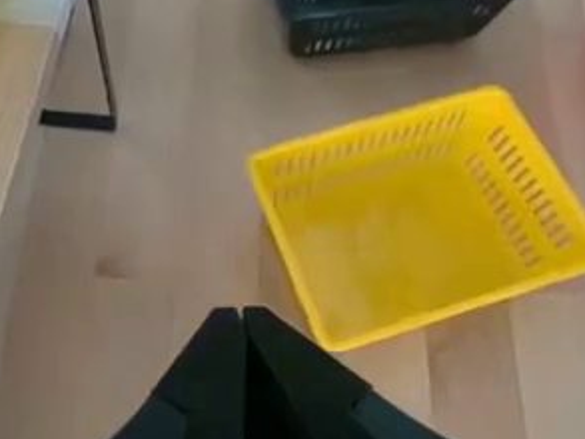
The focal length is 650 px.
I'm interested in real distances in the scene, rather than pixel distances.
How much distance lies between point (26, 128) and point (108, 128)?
6.67 inches

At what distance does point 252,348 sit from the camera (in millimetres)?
84

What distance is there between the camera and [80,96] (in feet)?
1.36

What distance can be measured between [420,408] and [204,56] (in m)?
0.26

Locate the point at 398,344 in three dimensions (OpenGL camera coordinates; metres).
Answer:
(0.056, -0.069, -0.371)

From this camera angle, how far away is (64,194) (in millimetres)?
381

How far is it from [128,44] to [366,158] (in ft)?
0.61

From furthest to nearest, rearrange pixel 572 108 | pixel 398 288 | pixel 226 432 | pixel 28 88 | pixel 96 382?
pixel 572 108 > pixel 398 288 > pixel 96 382 > pixel 28 88 > pixel 226 432

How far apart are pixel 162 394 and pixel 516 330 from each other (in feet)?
1.14

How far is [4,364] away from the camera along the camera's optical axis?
32.9cm

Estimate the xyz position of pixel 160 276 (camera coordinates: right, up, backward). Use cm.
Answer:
(-7.8, -3.3, -36.6)

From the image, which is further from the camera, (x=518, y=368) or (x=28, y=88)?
(x=518, y=368)

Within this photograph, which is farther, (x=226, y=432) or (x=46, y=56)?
(x=46, y=56)

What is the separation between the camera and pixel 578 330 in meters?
0.39

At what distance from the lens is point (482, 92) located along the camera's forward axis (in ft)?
1.26

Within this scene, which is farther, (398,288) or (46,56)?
(398,288)

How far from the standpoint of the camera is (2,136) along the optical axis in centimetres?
23.4

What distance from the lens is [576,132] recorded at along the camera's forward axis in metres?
0.45

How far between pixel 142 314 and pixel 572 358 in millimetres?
239

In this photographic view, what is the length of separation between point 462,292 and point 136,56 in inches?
10.26

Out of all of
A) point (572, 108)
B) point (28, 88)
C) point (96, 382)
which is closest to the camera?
point (28, 88)

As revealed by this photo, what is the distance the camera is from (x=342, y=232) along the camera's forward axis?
1.294 ft

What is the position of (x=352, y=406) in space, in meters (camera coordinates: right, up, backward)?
(0.006, -0.020, -0.069)
